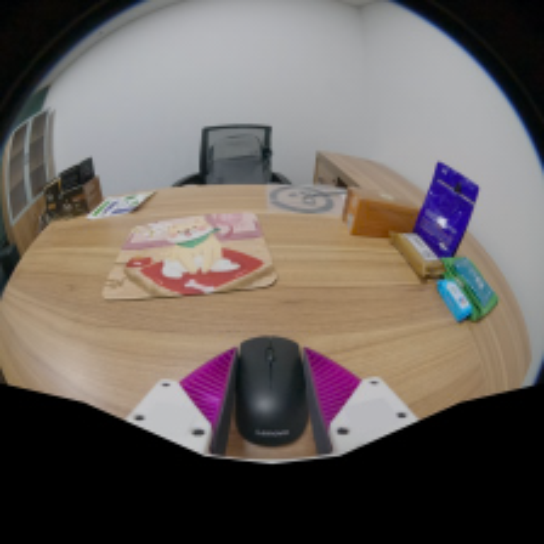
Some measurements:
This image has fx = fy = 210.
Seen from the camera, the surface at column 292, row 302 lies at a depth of 25.7cm.
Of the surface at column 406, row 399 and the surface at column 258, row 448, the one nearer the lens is the surface at column 258, row 448.
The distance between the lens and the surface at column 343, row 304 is 25.8cm.
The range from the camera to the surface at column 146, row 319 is 21.9cm.
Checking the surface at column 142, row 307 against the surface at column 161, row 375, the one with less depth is the surface at column 161, row 375.
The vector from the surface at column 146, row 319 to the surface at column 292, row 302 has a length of 18.1cm.
